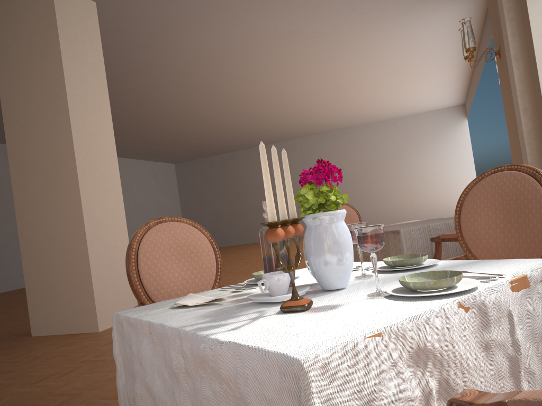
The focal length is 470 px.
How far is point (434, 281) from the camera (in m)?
0.881
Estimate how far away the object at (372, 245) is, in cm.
91.3
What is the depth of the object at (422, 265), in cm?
125.0
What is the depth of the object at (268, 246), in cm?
114.1
